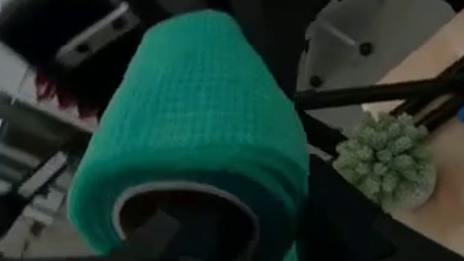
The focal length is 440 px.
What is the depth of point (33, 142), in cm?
501.6
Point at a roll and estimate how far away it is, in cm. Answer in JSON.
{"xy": [190, 133], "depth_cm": 8.5}
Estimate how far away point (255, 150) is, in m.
0.083
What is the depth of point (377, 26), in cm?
219.4
